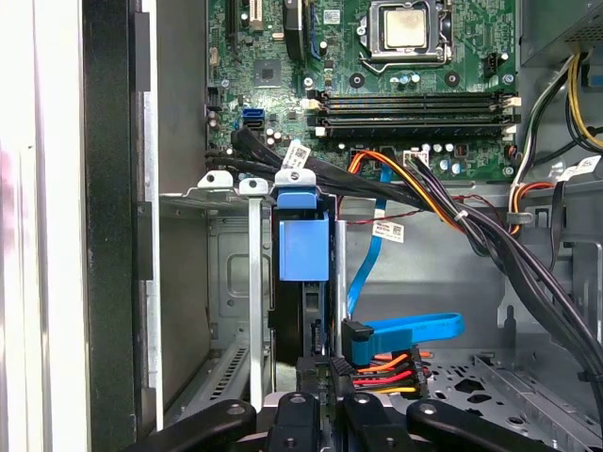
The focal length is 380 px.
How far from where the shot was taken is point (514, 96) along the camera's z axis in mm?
280

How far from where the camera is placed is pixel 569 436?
188 millimetres

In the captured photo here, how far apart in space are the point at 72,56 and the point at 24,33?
0.046 meters

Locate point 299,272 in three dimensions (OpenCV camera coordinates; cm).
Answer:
(0.0, 1.8, 16.1)

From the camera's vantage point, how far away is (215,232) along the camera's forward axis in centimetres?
31.6

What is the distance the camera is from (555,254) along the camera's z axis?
0.225 m

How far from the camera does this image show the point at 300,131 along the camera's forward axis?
0.298 meters

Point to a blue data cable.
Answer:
(415,329)

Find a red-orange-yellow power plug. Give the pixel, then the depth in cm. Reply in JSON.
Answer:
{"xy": [384, 367], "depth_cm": 17.2}

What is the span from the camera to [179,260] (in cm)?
23.8

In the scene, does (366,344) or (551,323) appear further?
(551,323)

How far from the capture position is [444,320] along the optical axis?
179 mm

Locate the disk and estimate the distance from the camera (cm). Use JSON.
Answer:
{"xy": [303, 247], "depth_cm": 16.0}

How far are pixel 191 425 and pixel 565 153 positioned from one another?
13.31 inches

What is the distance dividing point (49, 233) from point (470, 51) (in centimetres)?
38.9

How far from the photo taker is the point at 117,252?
146 millimetres

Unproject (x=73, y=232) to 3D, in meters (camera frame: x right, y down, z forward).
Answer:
(-0.201, 0.001, 0.328)

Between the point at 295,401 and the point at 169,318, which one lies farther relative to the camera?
the point at 169,318

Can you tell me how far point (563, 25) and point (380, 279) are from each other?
0.223 meters

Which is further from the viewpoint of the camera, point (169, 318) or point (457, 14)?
point (457, 14)
